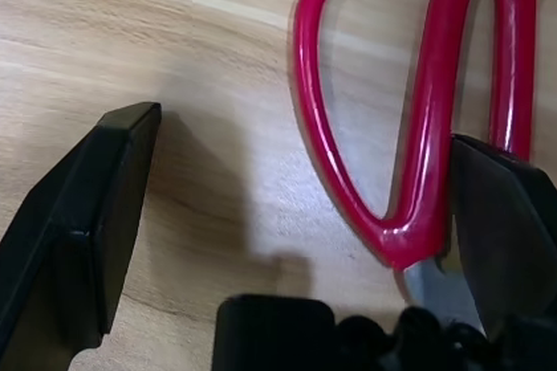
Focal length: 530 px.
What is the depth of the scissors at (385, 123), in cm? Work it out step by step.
Physical span ≈ 3.5 cm
Endpoints: (301, 125), (451, 123)
Apparent span = sqrt((451 - 301)^2 + (125 - 123)^2) = 150 px
Depth = focal length * physical span / apparent span = 530 * 3.5 / 150 = 12.4 cm
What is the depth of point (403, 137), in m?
0.13
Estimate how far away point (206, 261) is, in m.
0.12
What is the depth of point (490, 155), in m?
0.10
